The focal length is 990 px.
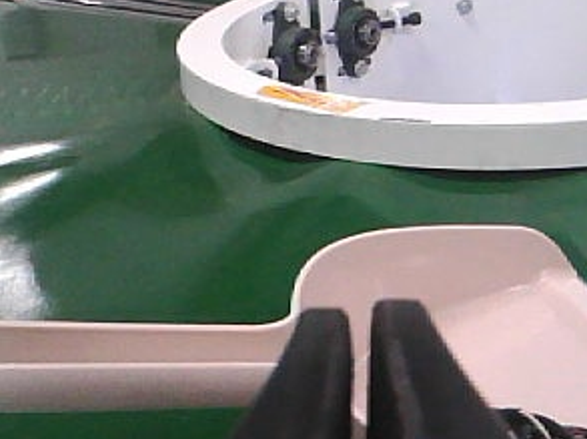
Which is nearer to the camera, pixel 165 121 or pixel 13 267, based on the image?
pixel 13 267

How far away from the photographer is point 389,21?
1.126 metres

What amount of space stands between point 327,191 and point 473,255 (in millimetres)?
173

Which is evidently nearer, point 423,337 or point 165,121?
point 423,337

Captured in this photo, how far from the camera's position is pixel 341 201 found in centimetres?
61.6

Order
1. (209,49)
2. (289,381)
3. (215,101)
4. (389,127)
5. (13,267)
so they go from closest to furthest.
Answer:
1. (289,381)
2. (13,267)
3. (389,127)
4. (215,101)
5. (209,49)

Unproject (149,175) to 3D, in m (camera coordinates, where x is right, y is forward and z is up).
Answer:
(-0.098, 0.684, 0.031)

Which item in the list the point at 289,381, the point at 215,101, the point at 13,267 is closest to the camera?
the point at 289,381

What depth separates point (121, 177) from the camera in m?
0.684

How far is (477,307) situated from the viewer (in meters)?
0.476

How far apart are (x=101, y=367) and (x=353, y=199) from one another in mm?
318

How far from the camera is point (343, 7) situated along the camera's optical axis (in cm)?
108.6

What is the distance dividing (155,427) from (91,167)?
31.9 cm

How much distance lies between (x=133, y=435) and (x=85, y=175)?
0.308 m

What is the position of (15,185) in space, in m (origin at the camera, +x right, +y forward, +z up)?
(-0.189, 0.690, 0.024)

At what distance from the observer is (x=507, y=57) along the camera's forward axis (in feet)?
3.840

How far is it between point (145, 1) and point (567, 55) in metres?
0.531

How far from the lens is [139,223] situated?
612 millimetres

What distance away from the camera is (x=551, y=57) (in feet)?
3.800

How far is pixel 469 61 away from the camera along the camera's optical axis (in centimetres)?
117.3

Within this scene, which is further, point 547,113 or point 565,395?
point 547,113

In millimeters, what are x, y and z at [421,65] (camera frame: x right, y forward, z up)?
(152, 1163, 184)

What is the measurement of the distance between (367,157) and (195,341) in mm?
327
